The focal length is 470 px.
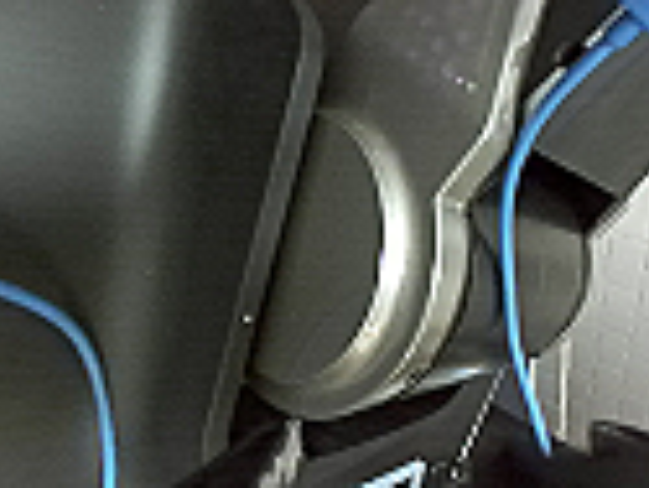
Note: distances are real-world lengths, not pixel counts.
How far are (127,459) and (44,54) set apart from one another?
0.14 metres

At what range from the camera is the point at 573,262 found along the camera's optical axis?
0.22m

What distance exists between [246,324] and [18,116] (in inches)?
3.74

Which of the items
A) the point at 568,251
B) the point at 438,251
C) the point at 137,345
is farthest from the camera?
the point at 568,251

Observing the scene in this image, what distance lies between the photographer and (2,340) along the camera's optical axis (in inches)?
5.84

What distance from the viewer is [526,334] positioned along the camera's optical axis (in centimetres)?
20.2

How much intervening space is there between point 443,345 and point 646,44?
4.45 inches

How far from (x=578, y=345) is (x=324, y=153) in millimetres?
1364

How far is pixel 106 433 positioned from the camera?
0.17 meters

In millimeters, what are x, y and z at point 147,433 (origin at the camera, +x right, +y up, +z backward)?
(-67, -73, -181)

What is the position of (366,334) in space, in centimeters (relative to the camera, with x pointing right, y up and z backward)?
(1.3, -2.8, -14.4)

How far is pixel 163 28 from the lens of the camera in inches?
6.49

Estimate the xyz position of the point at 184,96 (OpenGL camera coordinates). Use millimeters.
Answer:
(-49, 52, -170)

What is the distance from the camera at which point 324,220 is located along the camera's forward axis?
16.2 cm

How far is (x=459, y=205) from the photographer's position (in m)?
0.14

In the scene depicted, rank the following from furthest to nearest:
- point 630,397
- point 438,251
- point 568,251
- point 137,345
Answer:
1. point 630,397
2. point 568,251
3. point 137,345
4. point 438,251

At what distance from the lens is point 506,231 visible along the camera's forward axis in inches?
6.06

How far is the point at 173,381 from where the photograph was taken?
17.8cm

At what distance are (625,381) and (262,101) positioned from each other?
1412mm

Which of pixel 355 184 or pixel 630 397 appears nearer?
pixel 355 184

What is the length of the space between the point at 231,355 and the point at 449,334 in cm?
7.9

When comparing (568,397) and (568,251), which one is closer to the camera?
(568,251)

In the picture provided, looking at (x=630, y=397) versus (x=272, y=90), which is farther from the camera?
(x=630, y=397)
